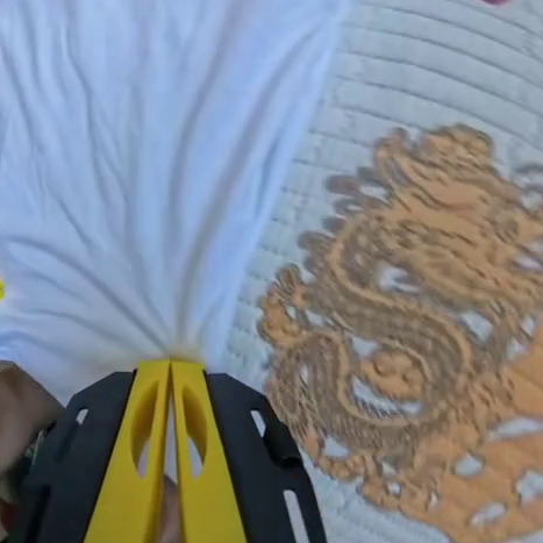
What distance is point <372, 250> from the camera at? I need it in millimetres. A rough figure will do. 118
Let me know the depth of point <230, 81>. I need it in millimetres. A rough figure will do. 129
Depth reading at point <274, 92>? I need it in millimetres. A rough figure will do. 125
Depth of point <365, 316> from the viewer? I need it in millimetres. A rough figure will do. 120
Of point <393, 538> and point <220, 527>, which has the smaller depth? point <220, 527>
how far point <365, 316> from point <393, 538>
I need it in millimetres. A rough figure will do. 106
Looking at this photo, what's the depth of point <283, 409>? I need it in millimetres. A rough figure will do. 133
